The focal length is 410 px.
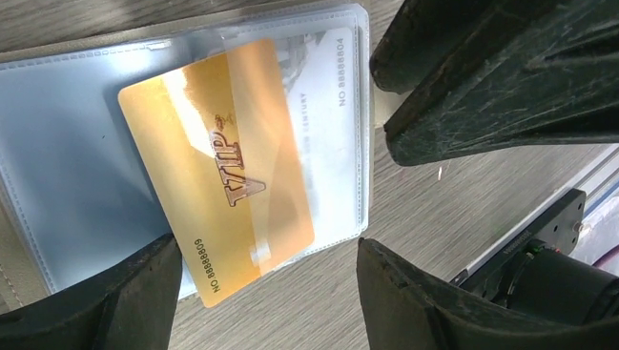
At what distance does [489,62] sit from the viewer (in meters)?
0.077

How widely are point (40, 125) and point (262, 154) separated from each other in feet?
0.225

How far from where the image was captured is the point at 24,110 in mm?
107

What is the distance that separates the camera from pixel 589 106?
9.0 cm

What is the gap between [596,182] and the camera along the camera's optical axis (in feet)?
1.368

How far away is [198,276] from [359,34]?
0.107 metres

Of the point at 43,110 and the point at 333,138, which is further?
the point at 333,138

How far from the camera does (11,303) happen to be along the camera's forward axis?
0.407 feet

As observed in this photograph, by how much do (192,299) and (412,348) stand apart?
108 millimetres

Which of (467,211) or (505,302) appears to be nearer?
(467,211)

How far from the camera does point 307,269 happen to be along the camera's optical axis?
20.7 centimetres

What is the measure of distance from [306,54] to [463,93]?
75 mm

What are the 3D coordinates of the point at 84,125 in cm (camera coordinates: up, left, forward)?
(1.5, 6.6, 11.6)

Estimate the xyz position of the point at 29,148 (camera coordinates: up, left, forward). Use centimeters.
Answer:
(0.8, 8.0, 11.0)

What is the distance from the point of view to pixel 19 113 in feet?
0.349

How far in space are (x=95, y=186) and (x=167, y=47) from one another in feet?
0.160

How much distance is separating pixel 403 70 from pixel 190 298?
0.123 metres

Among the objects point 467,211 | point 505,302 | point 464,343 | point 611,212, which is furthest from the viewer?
point 611,212

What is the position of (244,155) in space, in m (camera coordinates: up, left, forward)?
(0.006, 0.022, 0.139)

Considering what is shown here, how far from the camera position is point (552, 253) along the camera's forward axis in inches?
13.31

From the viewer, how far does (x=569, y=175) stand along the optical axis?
0.375m

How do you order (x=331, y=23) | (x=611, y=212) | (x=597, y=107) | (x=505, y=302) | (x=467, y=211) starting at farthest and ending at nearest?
(x=611, y=212), (x=505, y=302), (x=467, y=211), (x=331, y=23), (x=597, y=107)

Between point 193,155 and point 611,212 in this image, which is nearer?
point 193,155
